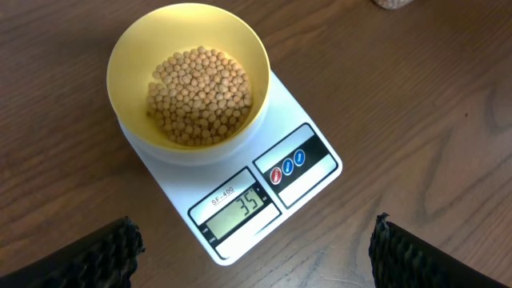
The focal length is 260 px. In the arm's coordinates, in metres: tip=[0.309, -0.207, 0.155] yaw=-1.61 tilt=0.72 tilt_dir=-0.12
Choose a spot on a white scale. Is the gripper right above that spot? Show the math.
White scale: pixel (235, 196)
Going straight down, the gripper lands at: (243, 222)
Offset right in the picture ~ -0.009 m
Offset up in the picture ~ 0.024 m
Picture right, in the arm's axes = (cos(yaw), sin(yaw)) = (cos(-1.61), sin(-1.61)) = (-0.039, -0.999)
Picture up, in the arm's axes = (-sin(yaw), cos(yaw)) = (0.999, -0.039)
Move = offset right * picture right + offset up * picture up = -0.009 * (-0.039, -0.999) + 0.024 * (0.999, -0.039) = (0.024, 0.008) m
Goal = tip + move = (0.309, -0.207) + (0.024, 0.008) = (0.333, -0.199) m
Distance to move = sqrt(0.024**2 + 0.008**2) = 0.025 m
Lined up (within 0.02 m)? 0.025 >= 0.02, so no
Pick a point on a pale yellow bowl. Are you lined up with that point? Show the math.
Pale yellow bowl: pixel (184, 26)
Going straight down, the gripper lands at: (243, 222)
Offset right in the picture ~ -0.056 m
Offset up in the picture ~ 0.159 m
Picture right, in the arm's axes = (cos(yaw), sin(yaw)) = (cos(-1.61), sin(-1.61)) = (-0.039, -0.999)
Picture up, in the arm's axes = (-sin(yaw), cos(yaw)) = (0.999, -0.039)
Move = offset right * picture right + offset up * picture up = -0.056 * (-0.039, -0.999) + 0.159 * (0.999, -0.039) = (0.161, 0.050) m
Goal = tip + move = (0.309, -0.207) + (0.161, 0.050) = (0.470, -0.157) m
Distance to move = sqrt(0.161**2 + 0.050**2) = 0.169 m
Lined up (within 0.02 m)? 0.169 >= 0.02, so no
